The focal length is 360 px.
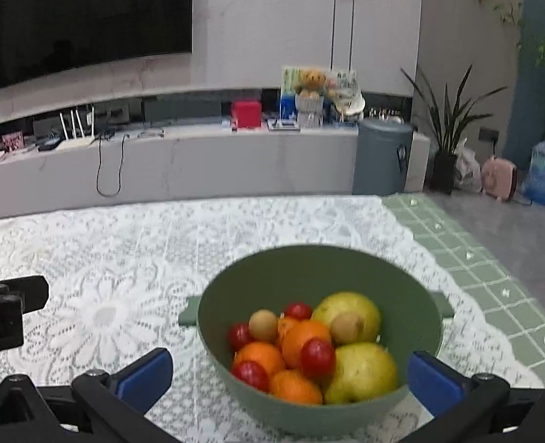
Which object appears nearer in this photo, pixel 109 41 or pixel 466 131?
pixel 109 41

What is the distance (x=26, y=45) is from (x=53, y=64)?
0.698 feet

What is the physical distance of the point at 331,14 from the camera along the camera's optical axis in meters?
1.643

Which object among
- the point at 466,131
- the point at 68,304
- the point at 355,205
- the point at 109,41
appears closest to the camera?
the point at 68,304

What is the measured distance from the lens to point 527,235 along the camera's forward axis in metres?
1.474

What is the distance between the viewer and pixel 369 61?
1770 mm

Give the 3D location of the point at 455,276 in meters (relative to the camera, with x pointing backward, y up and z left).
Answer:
(-0.451, -0.071, -0.251)

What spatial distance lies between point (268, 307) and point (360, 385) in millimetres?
143

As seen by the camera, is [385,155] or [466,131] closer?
[385,155]

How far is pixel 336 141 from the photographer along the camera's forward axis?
1.679 m

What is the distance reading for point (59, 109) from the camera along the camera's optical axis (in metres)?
1.653

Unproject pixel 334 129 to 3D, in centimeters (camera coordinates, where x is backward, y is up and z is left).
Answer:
(-172.3, 45.1, -29.4)

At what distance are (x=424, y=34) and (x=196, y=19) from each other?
1203mm

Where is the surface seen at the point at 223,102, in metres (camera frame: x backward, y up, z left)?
(-1.826, 0.621, 0.257)

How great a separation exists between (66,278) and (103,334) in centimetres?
14.5

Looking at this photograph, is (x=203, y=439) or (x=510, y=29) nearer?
(x=203, y=439)

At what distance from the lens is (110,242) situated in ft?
1.742

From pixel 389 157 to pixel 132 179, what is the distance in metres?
1.161

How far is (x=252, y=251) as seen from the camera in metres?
0.507

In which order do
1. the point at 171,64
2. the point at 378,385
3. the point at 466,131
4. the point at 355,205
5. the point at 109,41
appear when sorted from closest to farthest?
the point at 378,385 → the point at 355,205 → the point at 109,41 → the point at 171,64 → the point at 466,131

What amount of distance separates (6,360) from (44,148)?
163.9 cm

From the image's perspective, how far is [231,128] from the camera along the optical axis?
169.1 cm

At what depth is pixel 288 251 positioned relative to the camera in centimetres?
35.6
